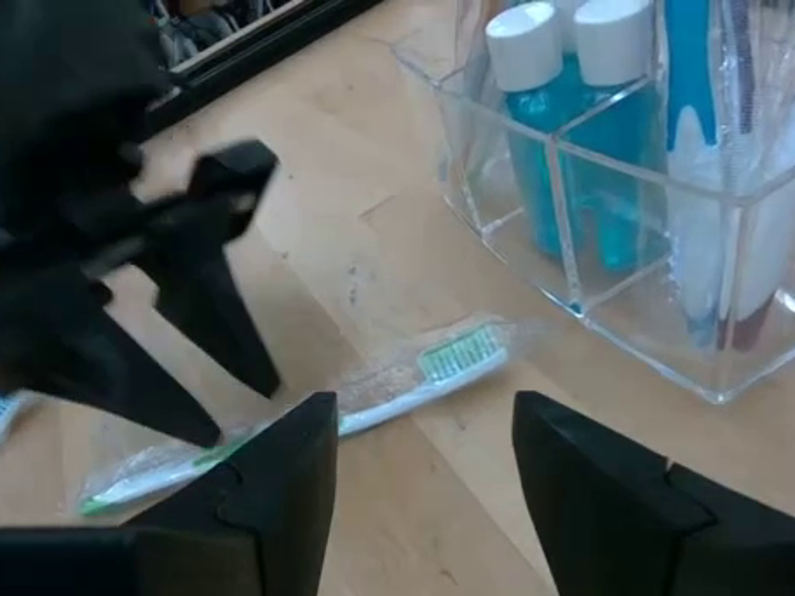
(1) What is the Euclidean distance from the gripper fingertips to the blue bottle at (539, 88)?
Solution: approx 12.9 cm
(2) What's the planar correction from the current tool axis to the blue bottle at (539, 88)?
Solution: right 4.5 cm and up 6.1 cm
